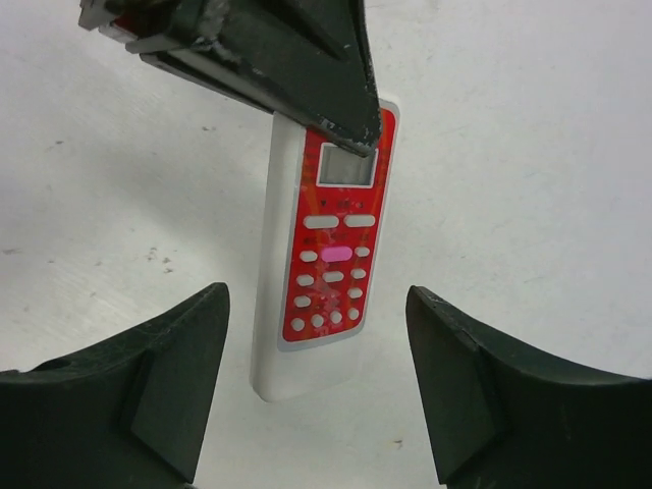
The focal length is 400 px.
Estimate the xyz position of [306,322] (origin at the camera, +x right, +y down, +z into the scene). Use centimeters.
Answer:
(-0.7, 3.2, 16.2)

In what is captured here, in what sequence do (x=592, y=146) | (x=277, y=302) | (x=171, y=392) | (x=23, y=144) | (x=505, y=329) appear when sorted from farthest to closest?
(x=592, y=146), (x=505, y=329), (x=23, y=144), (x=277, y=302), (x=171, y=392)

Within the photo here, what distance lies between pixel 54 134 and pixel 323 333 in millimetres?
240

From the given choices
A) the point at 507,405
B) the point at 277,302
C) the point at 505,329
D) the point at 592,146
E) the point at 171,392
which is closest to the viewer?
the point at 507,405

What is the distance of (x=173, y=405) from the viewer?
0.095 m

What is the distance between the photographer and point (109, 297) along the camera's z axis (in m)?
0.278

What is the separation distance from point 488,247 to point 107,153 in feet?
1.050

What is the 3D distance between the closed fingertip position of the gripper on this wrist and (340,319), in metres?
0.029

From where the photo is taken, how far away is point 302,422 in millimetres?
310

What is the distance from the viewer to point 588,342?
38.9 centimetres

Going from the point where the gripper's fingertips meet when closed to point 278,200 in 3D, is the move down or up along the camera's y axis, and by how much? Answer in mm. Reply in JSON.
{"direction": "up", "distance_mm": 34}

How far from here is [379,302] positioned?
332 millimetres

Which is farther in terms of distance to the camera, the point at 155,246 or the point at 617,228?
the point at 617,228

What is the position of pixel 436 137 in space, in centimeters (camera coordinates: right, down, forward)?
(9.9, -9.4, 35.3)

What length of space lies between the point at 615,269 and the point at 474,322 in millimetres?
393

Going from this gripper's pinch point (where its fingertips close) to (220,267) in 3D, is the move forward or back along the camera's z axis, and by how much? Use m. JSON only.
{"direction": "forward", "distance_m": 0.150}

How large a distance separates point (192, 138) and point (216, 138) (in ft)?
0.058

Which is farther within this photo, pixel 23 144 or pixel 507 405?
pixel 23 144

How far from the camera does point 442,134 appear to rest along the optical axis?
1.164 ft

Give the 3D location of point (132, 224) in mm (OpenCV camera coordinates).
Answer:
(-136, -13, 284)

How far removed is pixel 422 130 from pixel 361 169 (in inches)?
8.51

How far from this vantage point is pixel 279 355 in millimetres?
159

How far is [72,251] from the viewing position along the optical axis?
0.896 feet

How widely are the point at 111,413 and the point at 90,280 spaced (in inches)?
9.59

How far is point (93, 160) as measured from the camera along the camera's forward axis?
0.279 meters

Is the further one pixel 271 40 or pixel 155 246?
pixel 155 246

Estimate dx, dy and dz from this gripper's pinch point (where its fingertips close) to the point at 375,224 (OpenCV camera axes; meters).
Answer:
(0.025, -0.026, 0.021)
